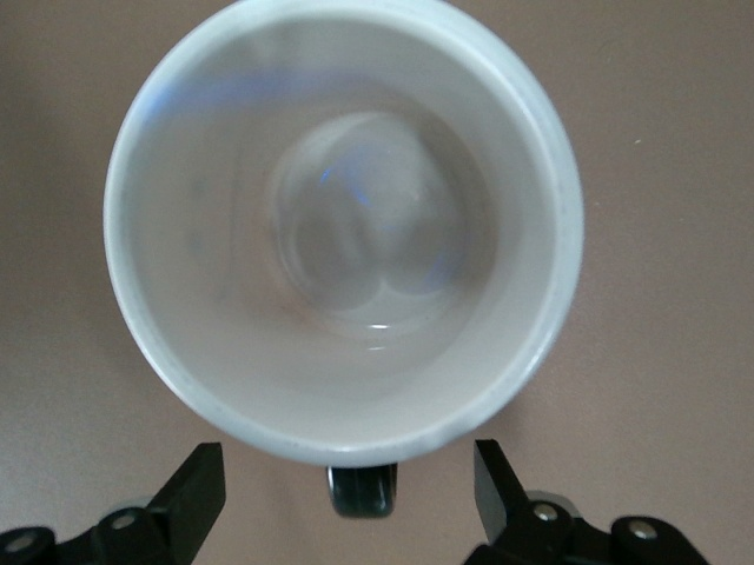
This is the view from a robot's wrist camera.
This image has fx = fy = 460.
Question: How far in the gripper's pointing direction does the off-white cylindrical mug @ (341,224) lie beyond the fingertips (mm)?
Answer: approximately 21 millimetres

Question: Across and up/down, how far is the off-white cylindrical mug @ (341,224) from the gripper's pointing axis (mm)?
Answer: 4 millimetres left / 81 millimetres up

